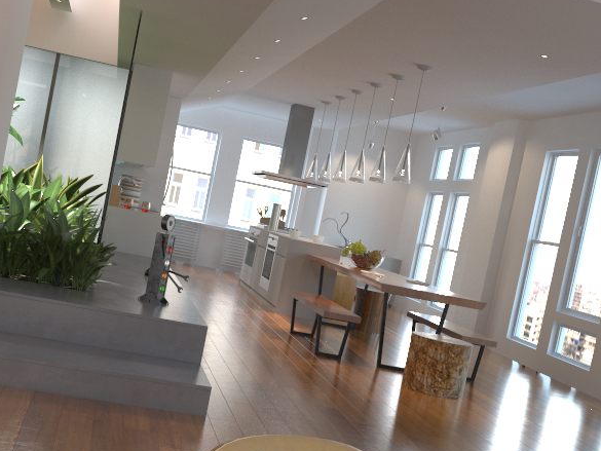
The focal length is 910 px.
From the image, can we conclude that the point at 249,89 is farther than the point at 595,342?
Yes

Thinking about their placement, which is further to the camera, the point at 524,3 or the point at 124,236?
the point at 124,236

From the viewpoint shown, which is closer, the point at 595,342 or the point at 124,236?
the point at 595,342

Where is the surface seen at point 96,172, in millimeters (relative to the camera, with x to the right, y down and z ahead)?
(-2207, -574, 9841)

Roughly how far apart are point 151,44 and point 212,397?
380cm

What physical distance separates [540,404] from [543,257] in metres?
3.00

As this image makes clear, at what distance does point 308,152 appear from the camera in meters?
14.7

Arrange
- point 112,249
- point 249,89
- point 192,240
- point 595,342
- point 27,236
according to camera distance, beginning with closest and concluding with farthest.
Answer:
point 27,236 → point 112,249 → point 595,342 → point 249,89 → point 192,240

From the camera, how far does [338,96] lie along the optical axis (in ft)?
34.5

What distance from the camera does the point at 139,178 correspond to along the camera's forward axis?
10987 mm

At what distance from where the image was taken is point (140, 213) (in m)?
9.31

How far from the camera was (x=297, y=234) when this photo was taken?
1034cm

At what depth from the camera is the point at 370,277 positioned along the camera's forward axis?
7.48 metres

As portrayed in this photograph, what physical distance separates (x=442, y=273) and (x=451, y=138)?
2.00m

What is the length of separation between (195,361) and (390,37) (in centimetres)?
306

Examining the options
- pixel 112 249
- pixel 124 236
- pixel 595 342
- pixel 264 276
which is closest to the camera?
pixel 112 249

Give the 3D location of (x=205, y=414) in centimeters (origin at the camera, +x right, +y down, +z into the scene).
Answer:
(-48, 96, 456)

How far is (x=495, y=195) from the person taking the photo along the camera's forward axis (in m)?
11.0

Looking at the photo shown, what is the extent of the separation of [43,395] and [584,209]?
255 inches

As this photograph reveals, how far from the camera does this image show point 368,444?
4668 mm

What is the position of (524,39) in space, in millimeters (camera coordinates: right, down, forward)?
(1484, -1230, 6122)

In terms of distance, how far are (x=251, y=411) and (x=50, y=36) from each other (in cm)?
605

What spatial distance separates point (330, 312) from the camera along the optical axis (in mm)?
7252
